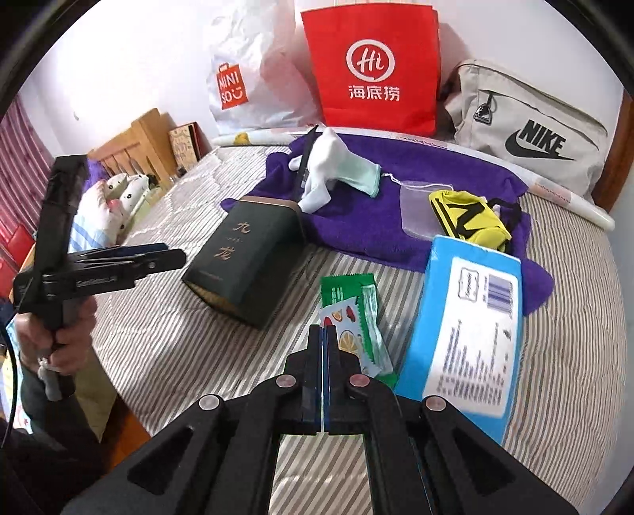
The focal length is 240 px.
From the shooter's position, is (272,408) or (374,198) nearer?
(272,408)

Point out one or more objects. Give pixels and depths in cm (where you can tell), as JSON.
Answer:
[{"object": "purple towel", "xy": [370, 221]}, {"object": "yellow pouch", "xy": [471, 218], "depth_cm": 22.9}, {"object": "shopping bag", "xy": [377, 67], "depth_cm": 30.3}, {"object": "white glove", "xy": [337, 170], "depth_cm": 29.1}, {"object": "tissue pack", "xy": [467, 317], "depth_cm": 14.8}]

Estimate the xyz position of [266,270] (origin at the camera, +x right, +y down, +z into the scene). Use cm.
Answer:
(-5.0, 0.1, 21.4)

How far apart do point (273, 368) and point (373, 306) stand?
111 mm

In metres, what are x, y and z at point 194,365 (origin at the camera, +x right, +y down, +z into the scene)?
(-0.136, 0.103, 0.220)

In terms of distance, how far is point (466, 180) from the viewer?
29.2 cm

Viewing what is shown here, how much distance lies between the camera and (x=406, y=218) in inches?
10.53

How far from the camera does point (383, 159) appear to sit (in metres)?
0.346

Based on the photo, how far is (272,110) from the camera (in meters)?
0.406

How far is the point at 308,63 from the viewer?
0.377m

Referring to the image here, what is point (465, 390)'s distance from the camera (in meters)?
0.121

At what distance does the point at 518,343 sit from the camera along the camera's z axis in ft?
0.423

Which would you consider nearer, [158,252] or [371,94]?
[158,252]

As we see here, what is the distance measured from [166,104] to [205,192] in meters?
0.661

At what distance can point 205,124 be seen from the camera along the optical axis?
0.683m

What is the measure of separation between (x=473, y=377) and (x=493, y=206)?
0.727ft

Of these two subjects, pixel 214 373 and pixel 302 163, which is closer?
pixel 214 373

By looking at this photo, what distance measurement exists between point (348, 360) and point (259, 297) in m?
0.139
